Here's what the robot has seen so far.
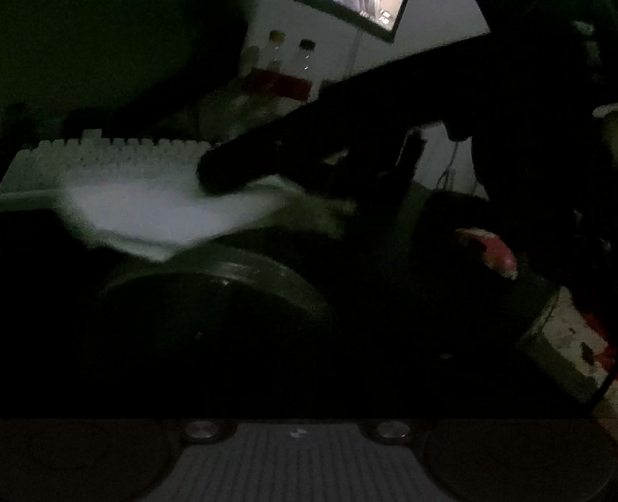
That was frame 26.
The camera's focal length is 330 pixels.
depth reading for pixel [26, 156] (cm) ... 21.7
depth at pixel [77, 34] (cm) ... 30.9
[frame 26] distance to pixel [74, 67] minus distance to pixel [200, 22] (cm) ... -8.8
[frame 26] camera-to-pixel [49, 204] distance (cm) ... 19.7
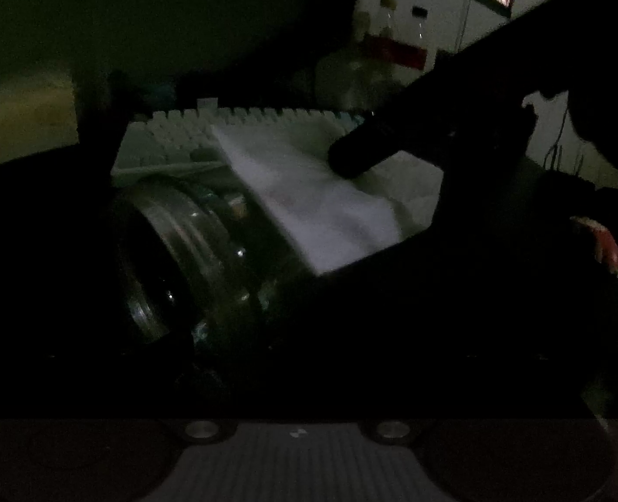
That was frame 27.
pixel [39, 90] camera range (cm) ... 25.3
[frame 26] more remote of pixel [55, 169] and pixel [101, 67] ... pixel [101, 67]
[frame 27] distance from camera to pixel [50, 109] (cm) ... 26.0
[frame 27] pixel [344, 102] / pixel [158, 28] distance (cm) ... 35.7
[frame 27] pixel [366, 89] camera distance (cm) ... 57.0
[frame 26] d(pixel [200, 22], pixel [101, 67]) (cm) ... 17.6
